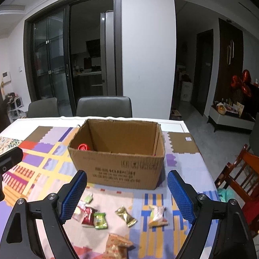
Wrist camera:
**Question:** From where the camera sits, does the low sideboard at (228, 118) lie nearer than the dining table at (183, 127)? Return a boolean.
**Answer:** false

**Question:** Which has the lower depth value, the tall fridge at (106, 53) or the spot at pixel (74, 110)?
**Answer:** The tall fridge at (106, 53), by the look of it.

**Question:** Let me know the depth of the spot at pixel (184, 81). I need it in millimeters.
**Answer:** About 3063 mm from the camera.

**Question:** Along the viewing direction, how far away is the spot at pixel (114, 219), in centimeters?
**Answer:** The spot at pixel (114, 219) sits about 25.3 cm away.

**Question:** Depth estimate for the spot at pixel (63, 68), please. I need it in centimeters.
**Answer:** About 140.2 cm.

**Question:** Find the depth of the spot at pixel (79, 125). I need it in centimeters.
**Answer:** The depth is 66.8 cm.

